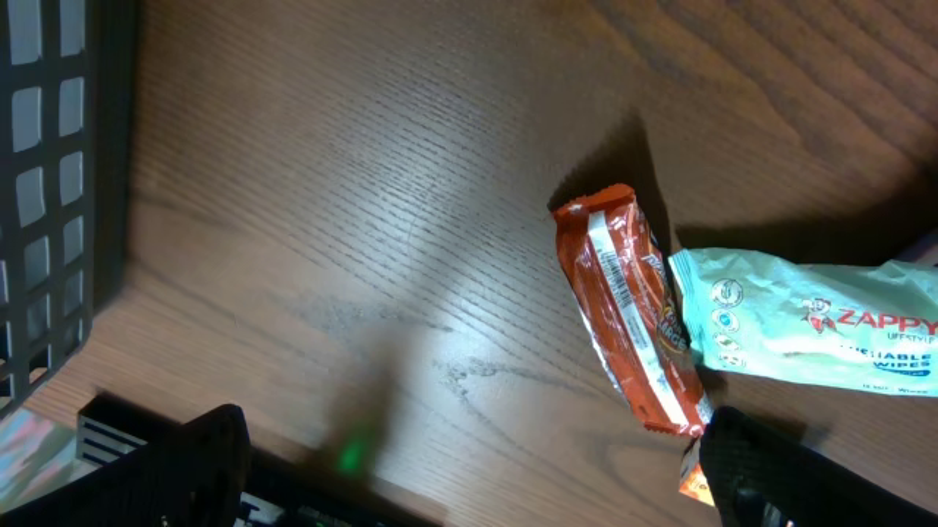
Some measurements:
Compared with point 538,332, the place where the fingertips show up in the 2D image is lower.
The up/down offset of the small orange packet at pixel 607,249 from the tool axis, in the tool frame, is 24 mm down.
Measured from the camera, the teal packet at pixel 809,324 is 217 mm away.
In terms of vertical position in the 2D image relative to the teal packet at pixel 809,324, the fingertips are further down.
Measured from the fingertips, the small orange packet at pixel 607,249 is 158 mm away.
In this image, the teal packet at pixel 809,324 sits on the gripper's right.
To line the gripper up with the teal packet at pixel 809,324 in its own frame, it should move 156 mm right and 48 mm down.
